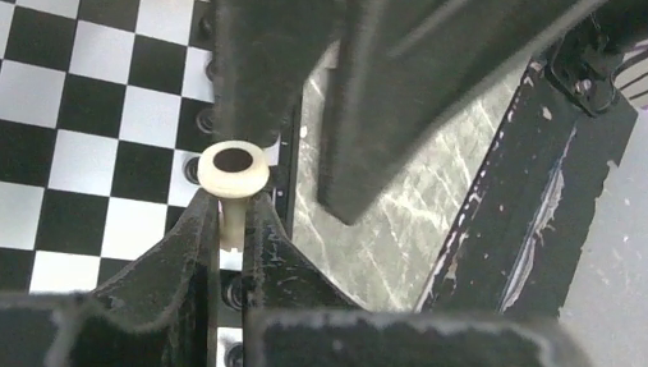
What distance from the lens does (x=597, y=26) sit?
505 mm

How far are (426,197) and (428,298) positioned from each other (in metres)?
0.070

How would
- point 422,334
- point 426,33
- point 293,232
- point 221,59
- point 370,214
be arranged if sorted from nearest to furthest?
point 422,334, point 426,33, point 221,59, point 293,232, point 370,214

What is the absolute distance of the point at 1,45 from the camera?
0.265m

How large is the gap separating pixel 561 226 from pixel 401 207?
0.153 m

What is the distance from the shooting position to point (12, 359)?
3.2cm

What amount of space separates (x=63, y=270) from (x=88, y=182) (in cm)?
4.6

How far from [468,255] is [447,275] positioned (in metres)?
0.024

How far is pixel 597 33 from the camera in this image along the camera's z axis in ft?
1.663

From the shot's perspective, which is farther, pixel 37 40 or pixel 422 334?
pixel 37 40

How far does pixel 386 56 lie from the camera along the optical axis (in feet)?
0.335

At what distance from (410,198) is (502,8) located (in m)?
0.290

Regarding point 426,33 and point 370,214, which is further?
point 370,214

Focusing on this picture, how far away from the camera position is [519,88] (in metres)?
0.471

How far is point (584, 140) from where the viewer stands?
1.632ft

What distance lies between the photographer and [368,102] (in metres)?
0.105

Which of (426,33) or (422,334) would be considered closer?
(422,334)

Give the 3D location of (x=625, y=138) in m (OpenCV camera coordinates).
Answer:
(0.270, -0.042, 0.526)

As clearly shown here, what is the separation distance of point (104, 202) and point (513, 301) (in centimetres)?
30.4

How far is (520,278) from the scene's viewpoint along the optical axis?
43.8 centimetres

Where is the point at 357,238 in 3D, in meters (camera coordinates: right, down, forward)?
(0.021, 0.036, 0.376)

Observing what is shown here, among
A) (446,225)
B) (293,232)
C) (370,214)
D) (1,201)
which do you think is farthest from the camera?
(446,225)

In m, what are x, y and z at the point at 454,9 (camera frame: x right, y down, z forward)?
(0.025, -0.033, 0.107)
